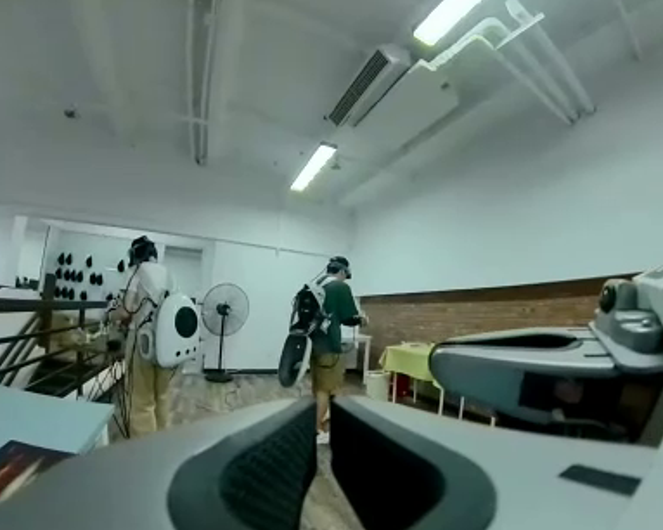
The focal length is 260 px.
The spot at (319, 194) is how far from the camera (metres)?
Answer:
4.566
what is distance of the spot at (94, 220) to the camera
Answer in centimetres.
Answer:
308.9
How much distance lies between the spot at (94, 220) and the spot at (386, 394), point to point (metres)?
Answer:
4.783
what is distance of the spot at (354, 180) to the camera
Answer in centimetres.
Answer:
400.0
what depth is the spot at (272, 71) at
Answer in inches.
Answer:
89.0
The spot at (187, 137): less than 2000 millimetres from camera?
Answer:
No
